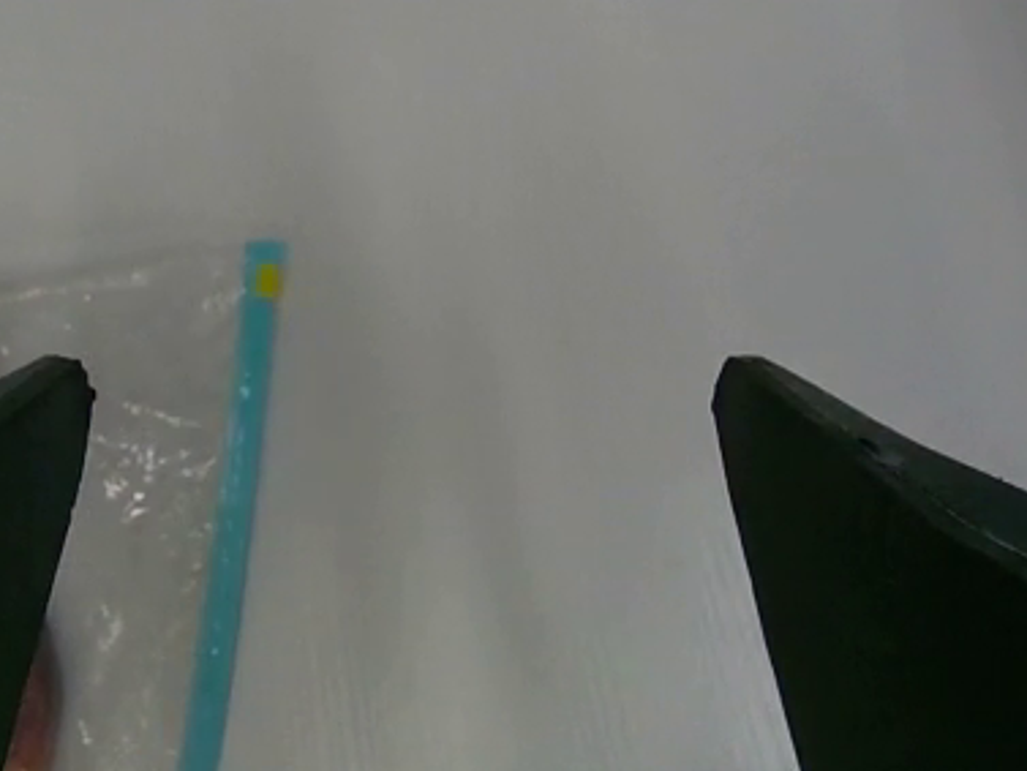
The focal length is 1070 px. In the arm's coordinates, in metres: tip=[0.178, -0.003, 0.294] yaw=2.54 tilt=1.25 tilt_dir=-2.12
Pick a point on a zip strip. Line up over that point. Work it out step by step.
Zip strip: at (230, 521)
Spot straight below the gripper: (526, 548)
Error right in the picture ≈ -0.120 m
Error up in the picture ≈ 0.012 m
Picture right, in the arm's axes = (cos(yaw), sin(yaw)) = (cos(2.54), sin(2.54)) = (-0.824, 0.566)
Picture up, in the arm's axes = (-sin(yaw), cos(yaw)) = (-0.566, -0.824)
Move = error right × picture right + error up × picture up = -0.120 × (-0.824, 0.566) + 0.012 × (-0.566, -0.824) = (0.092, -0.078) m
Target = tip + move = (0.178, -0.003) + (0.092, -0.078) = (0.270, -0.081) m
Length of the move = √(0.092² + (-0.078)²) = 0.121 m
Lined up before the move (within 0.02 m)? 0.121 ≥ 0.02, so no
